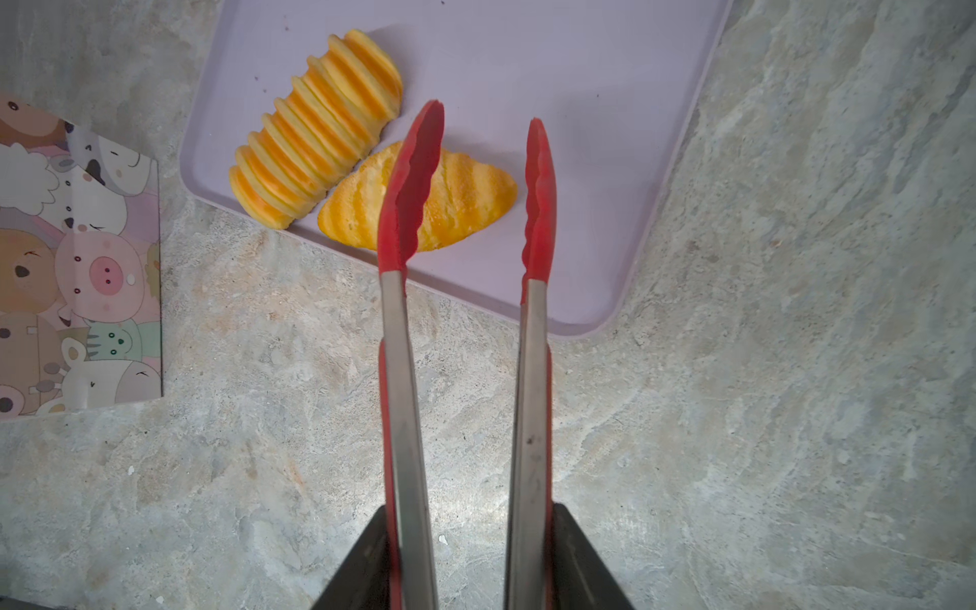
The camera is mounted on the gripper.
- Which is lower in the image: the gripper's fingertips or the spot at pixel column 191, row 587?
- The spot at pixel column 191, row 587.
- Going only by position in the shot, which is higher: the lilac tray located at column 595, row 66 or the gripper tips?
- The lilac tray located at column 595, row 66.
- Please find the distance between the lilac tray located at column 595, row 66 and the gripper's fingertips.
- Approximately 26.6 centimeters.
